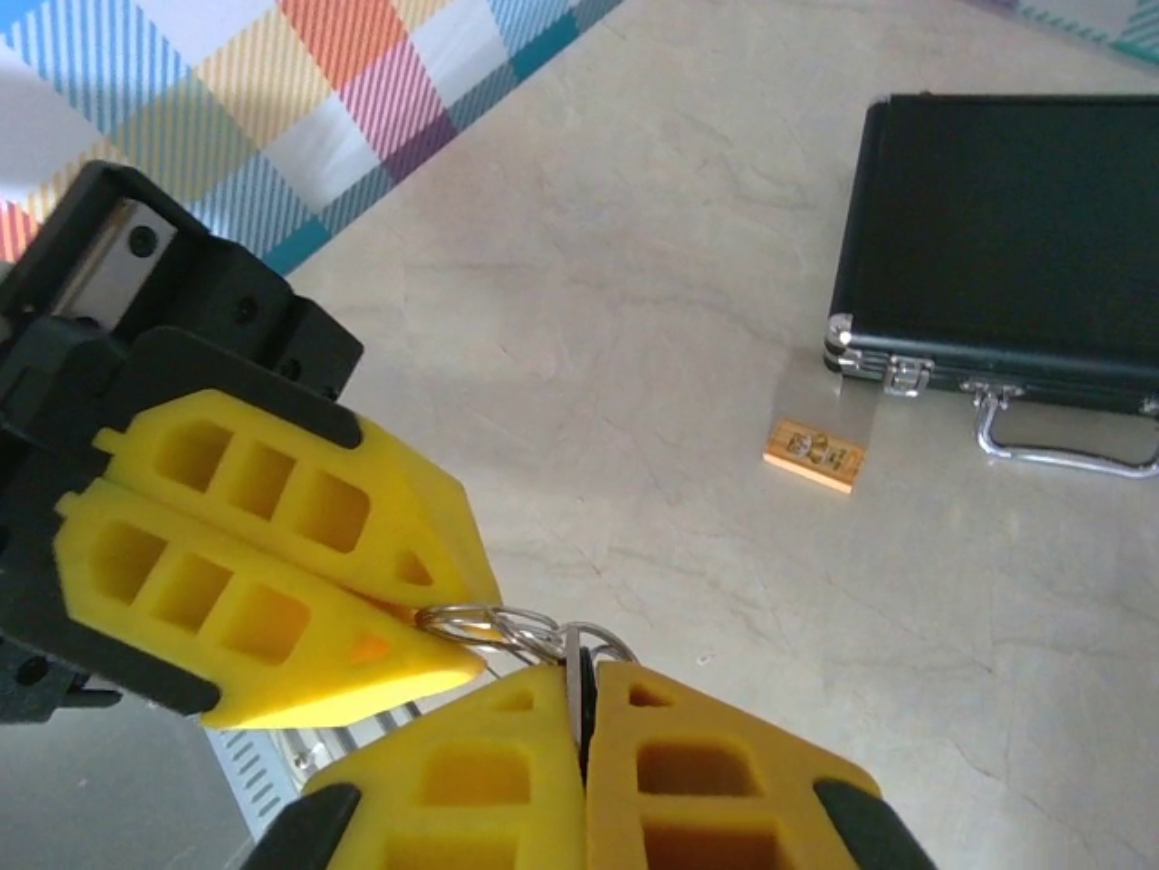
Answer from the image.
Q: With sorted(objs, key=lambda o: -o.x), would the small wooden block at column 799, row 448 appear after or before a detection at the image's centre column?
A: before
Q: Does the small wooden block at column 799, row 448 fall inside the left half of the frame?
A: no
